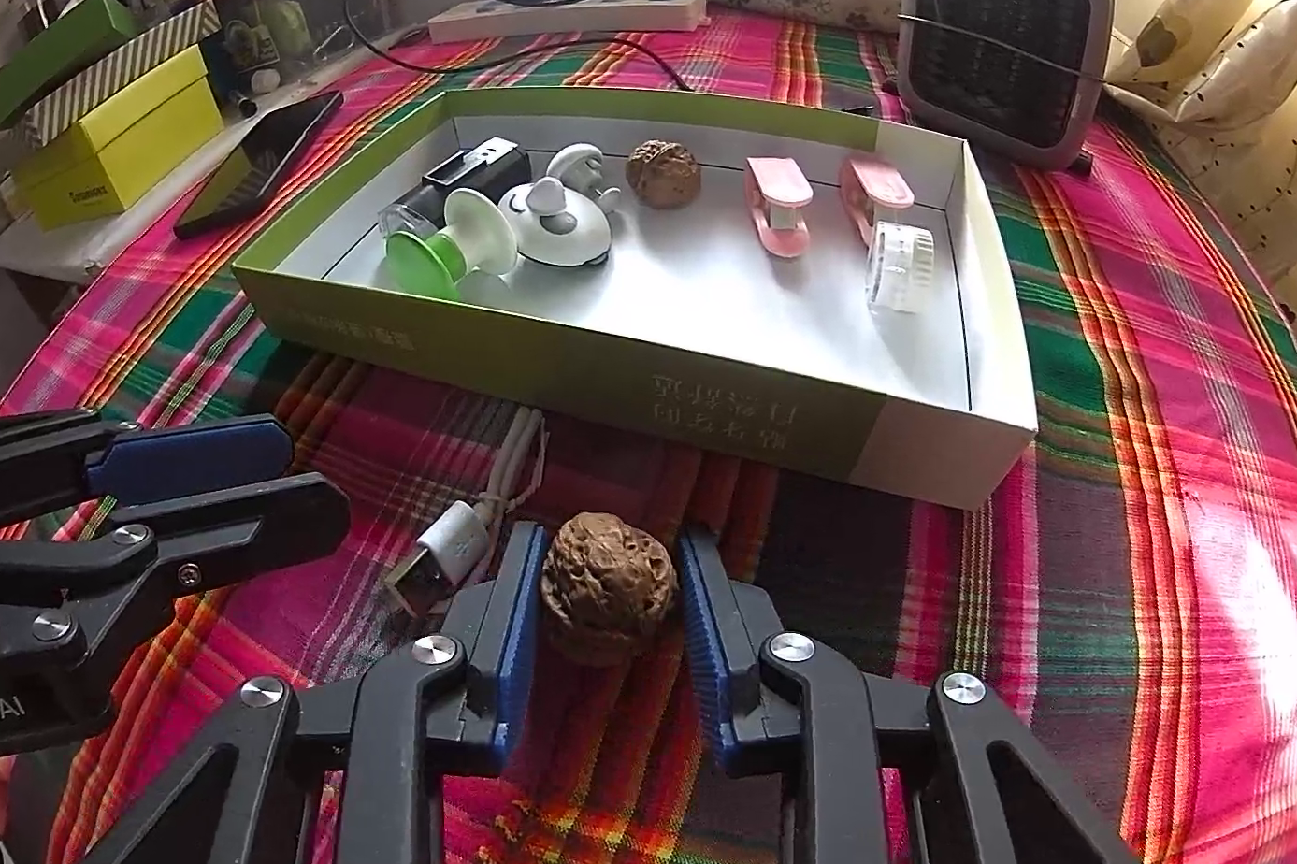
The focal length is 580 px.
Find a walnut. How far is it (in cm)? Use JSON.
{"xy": [606, 575], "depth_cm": 9.8}
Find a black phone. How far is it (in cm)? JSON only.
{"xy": [268, 153], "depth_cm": 30.5}
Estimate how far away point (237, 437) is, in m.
0.13
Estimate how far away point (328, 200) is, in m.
0.20
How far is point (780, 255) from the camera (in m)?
0.19
